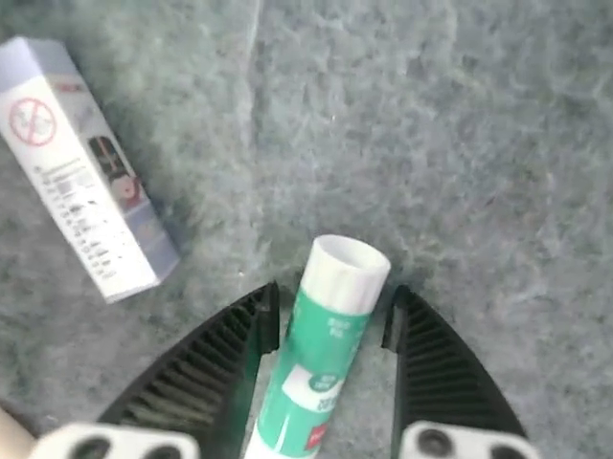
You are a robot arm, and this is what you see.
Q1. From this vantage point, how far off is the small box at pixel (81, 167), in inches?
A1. 4.0 in

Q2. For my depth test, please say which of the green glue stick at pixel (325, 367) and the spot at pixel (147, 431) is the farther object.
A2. The green glue stick at pixel (325, 367)

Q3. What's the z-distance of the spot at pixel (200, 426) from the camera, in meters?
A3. 0.081 m

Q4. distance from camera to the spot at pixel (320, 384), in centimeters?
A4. 11.8 cm

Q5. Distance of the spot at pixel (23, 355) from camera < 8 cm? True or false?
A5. False

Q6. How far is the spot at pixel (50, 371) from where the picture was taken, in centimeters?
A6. 13.4 cm

